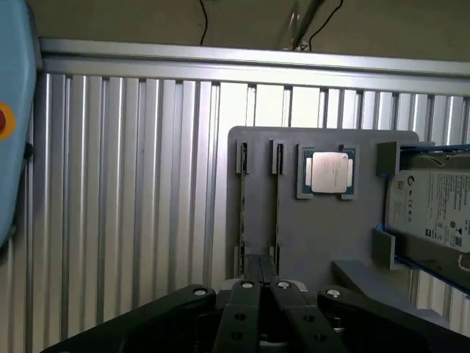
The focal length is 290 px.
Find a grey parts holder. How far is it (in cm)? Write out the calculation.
Pixel: (307, 233)
Edges: (227, 206), (382, 210)
Span in the image = sqrt((382 - 227)**2 + (210 - 206)**2) = 155 px
Actual span ~ 17.2 cm
Depth = focal length * actual span / span in the image = 290 * 17.2 / 155 = 32.2 cm
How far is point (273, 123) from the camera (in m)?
0.319
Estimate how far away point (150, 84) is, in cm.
31.6
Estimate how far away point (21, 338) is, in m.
0.325
